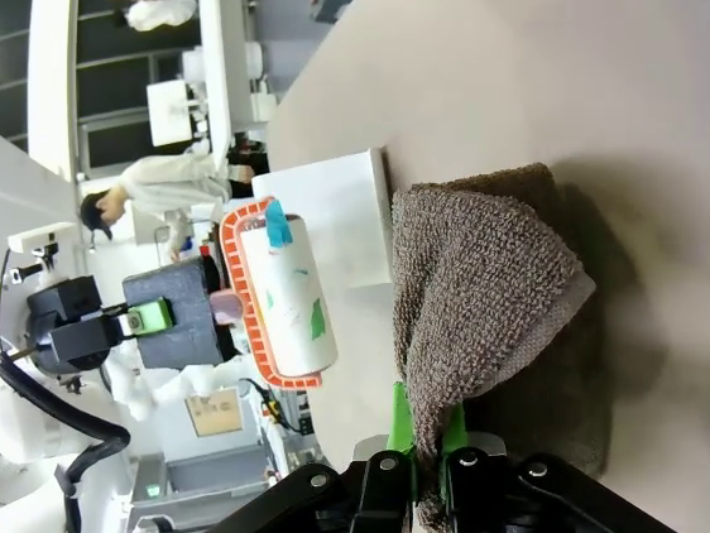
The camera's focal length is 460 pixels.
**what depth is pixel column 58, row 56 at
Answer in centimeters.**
453.3

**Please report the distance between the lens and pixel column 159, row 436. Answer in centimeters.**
512.9

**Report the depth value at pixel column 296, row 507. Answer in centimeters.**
8.3

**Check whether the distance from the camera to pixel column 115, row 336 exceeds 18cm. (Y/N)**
Y.

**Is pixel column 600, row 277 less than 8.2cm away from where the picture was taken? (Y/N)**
N.

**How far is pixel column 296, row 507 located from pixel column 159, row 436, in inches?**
234.8

